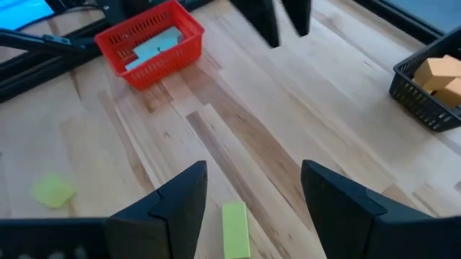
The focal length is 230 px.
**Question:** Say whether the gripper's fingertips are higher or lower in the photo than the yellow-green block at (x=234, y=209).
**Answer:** higher

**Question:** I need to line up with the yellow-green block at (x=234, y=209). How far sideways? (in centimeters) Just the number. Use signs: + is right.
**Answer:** -1.2

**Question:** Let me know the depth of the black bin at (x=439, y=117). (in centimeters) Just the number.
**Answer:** 30.1

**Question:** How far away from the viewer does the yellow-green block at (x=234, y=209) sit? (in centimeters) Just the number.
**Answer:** 28.4

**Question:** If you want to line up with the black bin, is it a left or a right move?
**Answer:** right

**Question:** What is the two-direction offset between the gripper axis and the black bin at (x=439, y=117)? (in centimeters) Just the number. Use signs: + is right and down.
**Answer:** (25.4, 3.4)

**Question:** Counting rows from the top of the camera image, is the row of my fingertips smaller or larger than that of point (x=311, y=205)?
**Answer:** smaller

